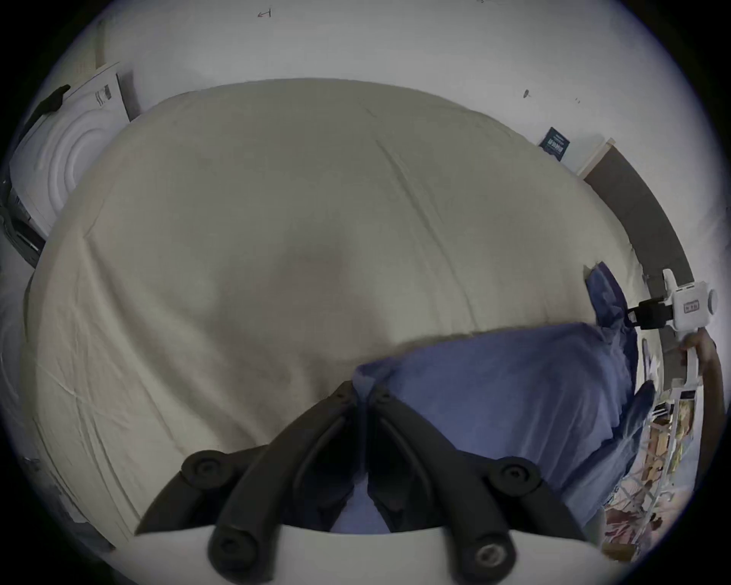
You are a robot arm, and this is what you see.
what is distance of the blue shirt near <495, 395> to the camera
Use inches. Depth: 6.6 inches.
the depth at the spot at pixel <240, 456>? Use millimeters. Roughly 50 millimeters from the viewpoint.
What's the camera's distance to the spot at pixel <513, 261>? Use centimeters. It's 20.5 centimeters away.
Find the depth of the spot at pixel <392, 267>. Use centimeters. 16.9 centimeters from the camera.
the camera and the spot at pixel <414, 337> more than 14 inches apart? No
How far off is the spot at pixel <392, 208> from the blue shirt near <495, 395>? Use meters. The distance is about 0.208 meters.
